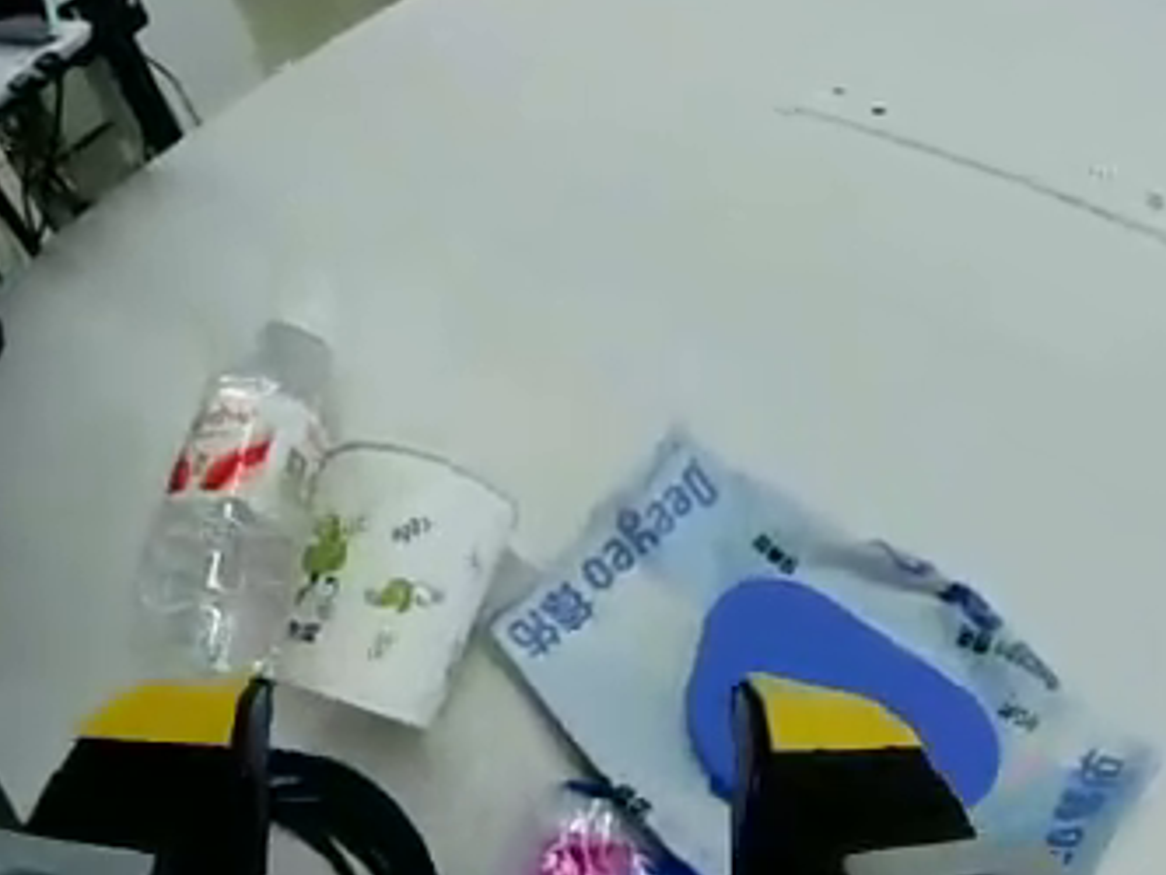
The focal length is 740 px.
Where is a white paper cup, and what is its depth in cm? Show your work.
Location: (407, 533)
Opposite edges: (308, 551), (477, 609)
Size in the image = √((477 − 308)² + (609 − 551)²) = 179 px
Physical size ≈ 5.5 cm
Distance = focal length × physical size ÷ size in the image = 740 × 5.5 ÷ 179 = 22.7 cm
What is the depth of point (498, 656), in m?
0.241
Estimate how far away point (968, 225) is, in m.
0.330
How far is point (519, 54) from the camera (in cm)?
55.8
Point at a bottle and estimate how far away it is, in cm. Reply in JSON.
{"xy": [222, 568], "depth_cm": 23.5}
